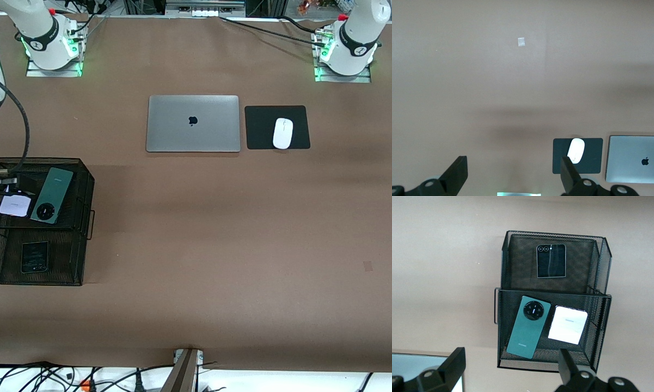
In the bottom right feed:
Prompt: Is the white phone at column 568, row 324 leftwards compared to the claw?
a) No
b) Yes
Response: a)

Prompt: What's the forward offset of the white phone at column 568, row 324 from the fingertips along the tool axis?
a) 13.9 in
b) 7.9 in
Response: b)

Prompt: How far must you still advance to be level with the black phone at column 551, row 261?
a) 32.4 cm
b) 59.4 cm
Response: a)

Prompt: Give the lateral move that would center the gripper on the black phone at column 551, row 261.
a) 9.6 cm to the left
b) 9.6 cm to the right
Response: b)

